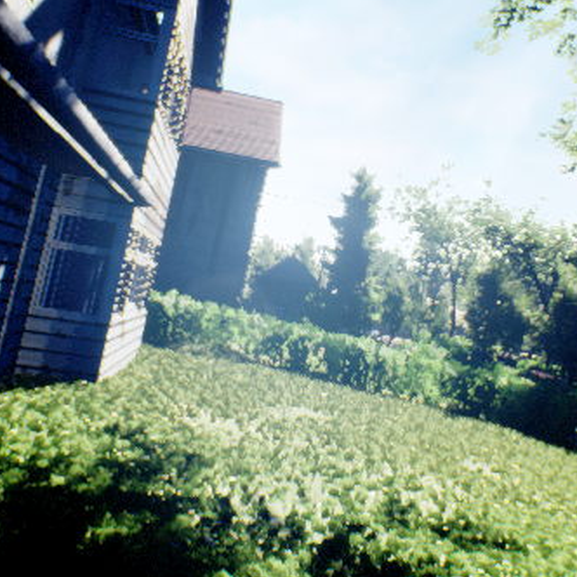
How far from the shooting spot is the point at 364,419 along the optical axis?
12.0m

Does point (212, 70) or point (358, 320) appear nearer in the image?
point (212, 70)

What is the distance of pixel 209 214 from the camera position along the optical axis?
21624mm

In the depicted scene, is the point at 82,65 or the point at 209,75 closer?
the point at 82,65

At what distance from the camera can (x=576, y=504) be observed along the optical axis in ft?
29.4

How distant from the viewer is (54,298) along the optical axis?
879cm

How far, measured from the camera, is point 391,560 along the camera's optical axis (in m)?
4.98

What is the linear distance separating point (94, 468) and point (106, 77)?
34.3 feet

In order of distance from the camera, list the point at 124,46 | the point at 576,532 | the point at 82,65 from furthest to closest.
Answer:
the point at 124,46 → the point at 82,65 → the point at 576,532

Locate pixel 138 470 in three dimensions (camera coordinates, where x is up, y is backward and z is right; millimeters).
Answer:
(-1649, -5667, -1391)

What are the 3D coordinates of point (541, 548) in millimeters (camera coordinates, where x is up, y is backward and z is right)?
(-2757, -6333, 2767)

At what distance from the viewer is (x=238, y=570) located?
13.4 ft

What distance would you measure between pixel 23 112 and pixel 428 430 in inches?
423

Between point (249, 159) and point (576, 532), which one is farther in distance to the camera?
point (249, 159)

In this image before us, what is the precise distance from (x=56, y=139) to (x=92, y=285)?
4.51 meters

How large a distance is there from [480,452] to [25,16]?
1103 cm

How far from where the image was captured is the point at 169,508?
488 centimetres

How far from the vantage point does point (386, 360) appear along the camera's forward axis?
1934 cm

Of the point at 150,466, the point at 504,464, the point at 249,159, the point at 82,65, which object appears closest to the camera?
the point at 150,466

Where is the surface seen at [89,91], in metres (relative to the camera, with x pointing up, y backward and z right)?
(3.13, -8.57, -3.10)

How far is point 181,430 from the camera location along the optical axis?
24.0 feet

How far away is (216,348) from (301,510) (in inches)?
468

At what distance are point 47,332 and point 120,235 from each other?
5.64 feet
